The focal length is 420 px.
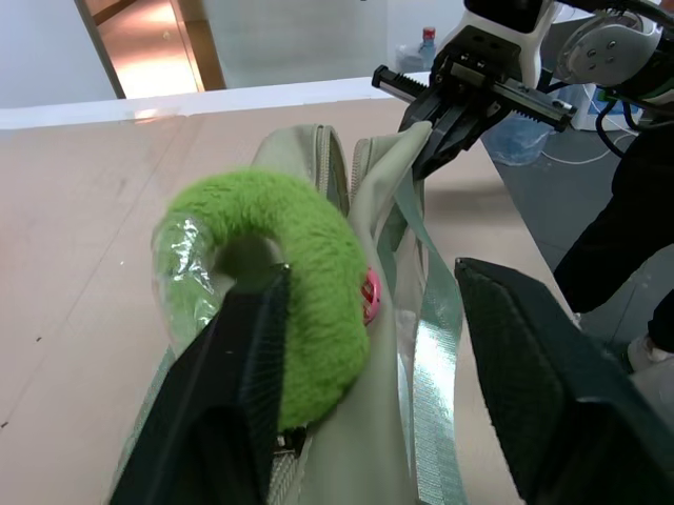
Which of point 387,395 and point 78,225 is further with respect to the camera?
point 78,225

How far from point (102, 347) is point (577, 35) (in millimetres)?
405

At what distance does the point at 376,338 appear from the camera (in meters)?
0.11

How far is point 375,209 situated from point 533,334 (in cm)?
9.4

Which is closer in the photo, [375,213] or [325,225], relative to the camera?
[325,225]

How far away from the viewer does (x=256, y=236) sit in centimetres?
11.3

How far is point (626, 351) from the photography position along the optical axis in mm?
1014

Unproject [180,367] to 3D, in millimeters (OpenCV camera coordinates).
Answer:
(-26, 19, 66)

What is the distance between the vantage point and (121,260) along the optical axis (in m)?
0.37

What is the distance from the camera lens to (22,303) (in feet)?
1.12

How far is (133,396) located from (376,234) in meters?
0.22

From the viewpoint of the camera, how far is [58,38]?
2.933ft

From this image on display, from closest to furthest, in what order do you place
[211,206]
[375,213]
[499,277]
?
[499,277] → [211,206] → [375,213]

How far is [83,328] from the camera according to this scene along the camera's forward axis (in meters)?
0.32

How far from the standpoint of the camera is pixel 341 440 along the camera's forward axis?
100 mm

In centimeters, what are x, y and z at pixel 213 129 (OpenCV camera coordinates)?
(-17.1, -16.5, 56.1)

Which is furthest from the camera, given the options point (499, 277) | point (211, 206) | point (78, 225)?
point (78, 225)

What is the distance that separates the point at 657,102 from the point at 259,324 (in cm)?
38.7

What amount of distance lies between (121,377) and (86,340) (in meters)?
0.05

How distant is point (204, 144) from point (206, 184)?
0.46 meters

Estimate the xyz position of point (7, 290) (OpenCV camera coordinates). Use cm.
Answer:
(-28.8, 3.5, 35.3)

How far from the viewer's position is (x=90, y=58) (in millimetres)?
988

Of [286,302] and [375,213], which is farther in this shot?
[375,213]
